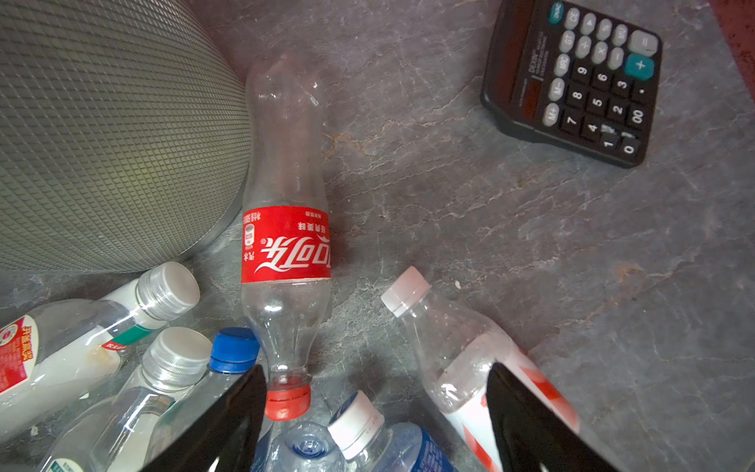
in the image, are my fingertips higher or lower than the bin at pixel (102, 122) Lower.
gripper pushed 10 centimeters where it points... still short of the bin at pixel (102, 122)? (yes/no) No.
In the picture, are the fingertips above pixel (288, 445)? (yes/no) Yes.
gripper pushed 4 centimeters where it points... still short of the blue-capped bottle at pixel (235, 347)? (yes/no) Yes.
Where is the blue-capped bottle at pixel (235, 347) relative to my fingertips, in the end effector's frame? Left 9.1 centimeters / down 6.0 centimeters / forward 6.6 centimeters.
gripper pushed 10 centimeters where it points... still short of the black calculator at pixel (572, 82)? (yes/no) Yes.
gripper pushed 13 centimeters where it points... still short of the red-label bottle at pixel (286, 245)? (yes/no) No.
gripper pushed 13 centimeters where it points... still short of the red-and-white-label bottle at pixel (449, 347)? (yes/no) No.
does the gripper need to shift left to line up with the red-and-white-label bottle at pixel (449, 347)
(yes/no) No.
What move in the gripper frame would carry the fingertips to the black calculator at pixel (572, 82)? Right 16.6 centimeters / up 9.1 centimeters / forward 18.0 centimeters.
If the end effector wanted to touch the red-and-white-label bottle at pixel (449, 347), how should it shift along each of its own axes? Right 4.8 centimeters / down 4.3 centimeters / forward 5.0 centimeters.
